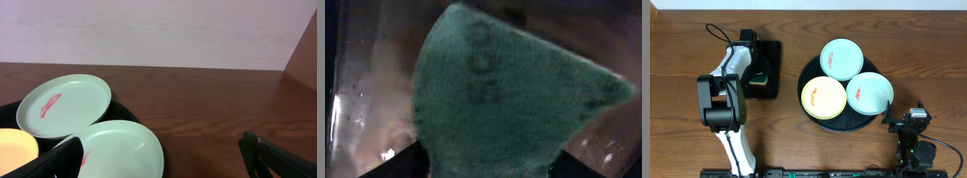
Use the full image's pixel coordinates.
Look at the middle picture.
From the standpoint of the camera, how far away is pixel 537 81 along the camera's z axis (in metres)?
0.076

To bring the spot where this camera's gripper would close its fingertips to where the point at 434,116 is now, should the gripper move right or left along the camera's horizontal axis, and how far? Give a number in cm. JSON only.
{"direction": "left", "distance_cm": 2.5}

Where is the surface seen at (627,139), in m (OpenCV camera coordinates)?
(0.085, 0.030, 0.095)

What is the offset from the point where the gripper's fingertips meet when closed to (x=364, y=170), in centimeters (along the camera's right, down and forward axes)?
(-7.6, 1.8, 0.6)

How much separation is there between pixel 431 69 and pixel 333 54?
0.048 metres

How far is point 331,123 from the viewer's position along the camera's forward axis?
3.50 inches

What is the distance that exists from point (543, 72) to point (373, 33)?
0.083 metres

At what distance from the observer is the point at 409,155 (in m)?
0.070

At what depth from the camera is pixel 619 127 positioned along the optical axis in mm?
92

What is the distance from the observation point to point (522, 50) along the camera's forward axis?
7.4 centimetres

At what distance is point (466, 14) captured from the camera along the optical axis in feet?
0.239

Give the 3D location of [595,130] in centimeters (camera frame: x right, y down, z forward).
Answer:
(6.4, 2.4, 9.3)

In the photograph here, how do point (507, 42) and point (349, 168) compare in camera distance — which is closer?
point (507, 42)

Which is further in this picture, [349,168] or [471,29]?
[349,168]

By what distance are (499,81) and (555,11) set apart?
0.042m

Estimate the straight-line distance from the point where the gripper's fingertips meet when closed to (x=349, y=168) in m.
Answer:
0.086

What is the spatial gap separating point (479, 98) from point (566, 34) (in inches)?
2.02

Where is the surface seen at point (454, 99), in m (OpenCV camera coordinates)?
(-0.015, 0.005, 0.079)

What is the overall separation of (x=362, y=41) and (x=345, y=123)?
4.9 cm

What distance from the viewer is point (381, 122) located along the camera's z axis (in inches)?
3.58

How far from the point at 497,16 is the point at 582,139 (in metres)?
0.085

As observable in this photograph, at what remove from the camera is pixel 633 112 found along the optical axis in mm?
89

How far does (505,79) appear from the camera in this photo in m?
0.075
